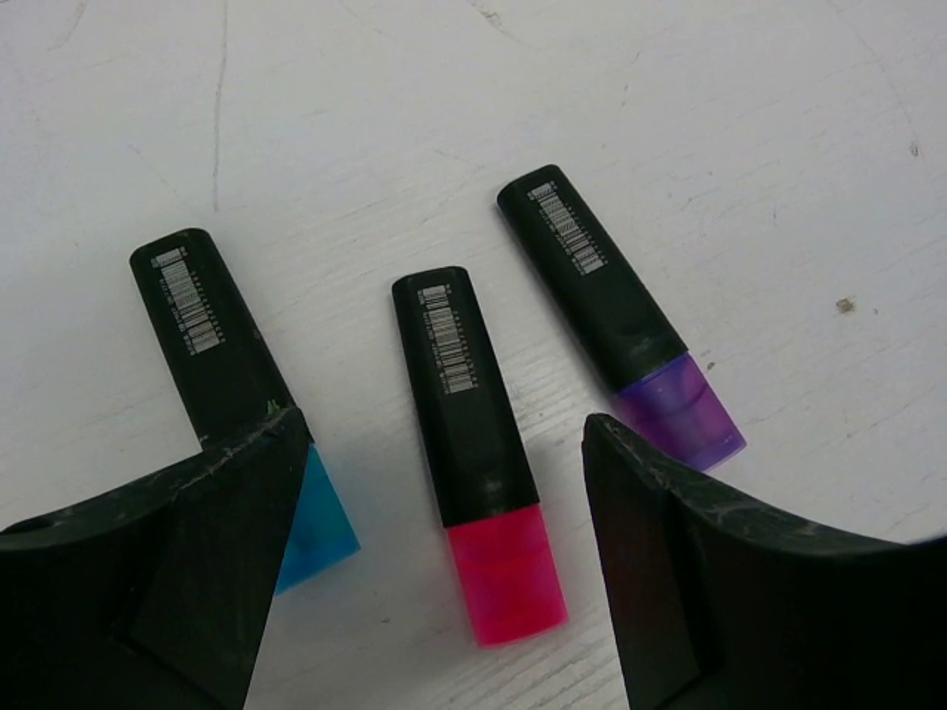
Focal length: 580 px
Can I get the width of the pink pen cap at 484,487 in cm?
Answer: 3cm
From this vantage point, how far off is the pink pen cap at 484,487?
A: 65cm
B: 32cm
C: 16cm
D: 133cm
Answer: C
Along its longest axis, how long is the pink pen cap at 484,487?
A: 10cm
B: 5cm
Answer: A
